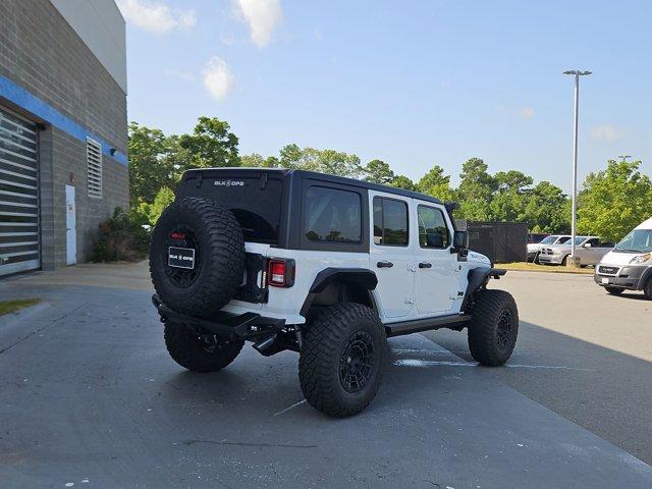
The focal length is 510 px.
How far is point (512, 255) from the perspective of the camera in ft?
83.8

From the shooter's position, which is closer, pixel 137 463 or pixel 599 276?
pixel 137 463

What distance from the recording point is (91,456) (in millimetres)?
3410

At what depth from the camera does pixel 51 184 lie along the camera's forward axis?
1296 cm

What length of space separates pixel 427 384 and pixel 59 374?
377 centimetres

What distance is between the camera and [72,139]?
572 inches

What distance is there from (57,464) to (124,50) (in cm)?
2207

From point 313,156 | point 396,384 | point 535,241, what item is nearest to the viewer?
point 396,384

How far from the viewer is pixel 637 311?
11.5 metres

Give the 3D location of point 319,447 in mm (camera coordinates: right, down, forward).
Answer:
(-48, 1478, 3744)

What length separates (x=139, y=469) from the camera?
3266 millimetres

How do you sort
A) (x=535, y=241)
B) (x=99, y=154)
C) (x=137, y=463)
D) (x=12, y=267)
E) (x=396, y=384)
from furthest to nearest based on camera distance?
(x=535, y=241) > (x=99, y=154) > (x=12, y=267) > (x=396, y=384) > (x=137, y=463)

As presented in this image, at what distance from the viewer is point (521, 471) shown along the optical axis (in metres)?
3.51

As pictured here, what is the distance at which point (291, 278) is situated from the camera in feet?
13.5

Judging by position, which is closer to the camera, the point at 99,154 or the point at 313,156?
the point at 99,154

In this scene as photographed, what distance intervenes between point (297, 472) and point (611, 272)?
1330 centimetres

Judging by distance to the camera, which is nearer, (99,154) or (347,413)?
(347,413)

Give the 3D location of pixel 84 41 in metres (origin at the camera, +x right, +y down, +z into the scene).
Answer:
(-7.34, -6.17, 15.62)

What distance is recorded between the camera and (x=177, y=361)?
5.34 metres

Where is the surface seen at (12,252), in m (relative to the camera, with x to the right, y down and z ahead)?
(-7.05, 0.17, 11.58)

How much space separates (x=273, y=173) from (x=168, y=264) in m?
1.20

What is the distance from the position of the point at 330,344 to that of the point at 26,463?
221 cm

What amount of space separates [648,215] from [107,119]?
27.6m
